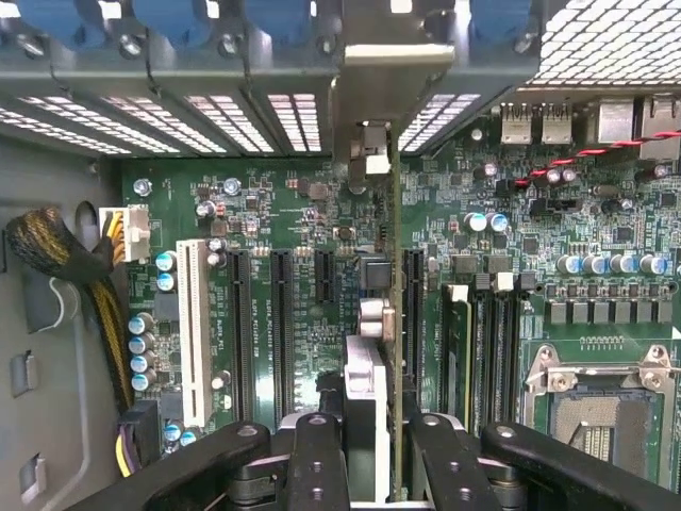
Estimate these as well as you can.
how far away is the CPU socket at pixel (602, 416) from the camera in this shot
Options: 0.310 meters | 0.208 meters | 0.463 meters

0.208 meters

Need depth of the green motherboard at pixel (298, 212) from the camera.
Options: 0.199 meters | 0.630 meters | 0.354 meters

0.199 meters

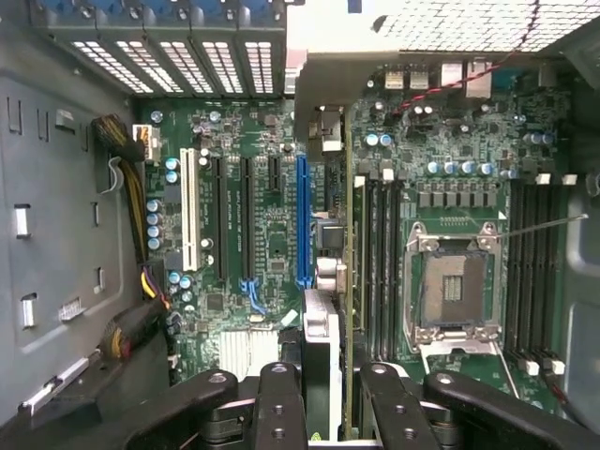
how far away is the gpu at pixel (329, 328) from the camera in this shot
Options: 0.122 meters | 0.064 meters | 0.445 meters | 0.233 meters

0.122 meters

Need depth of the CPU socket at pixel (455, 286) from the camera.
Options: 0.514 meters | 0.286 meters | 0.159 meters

0.286 meters

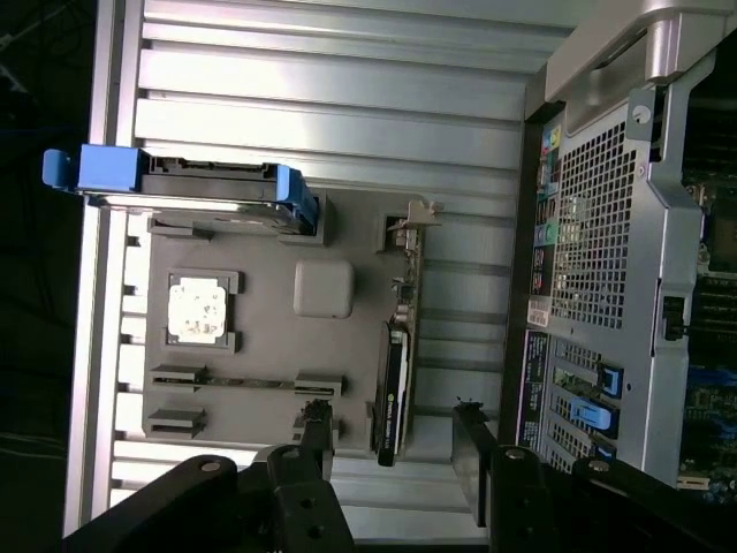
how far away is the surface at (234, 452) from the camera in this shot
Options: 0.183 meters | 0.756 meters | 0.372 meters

0.372 meters

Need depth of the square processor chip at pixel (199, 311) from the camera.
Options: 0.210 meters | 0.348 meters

0.348 meters

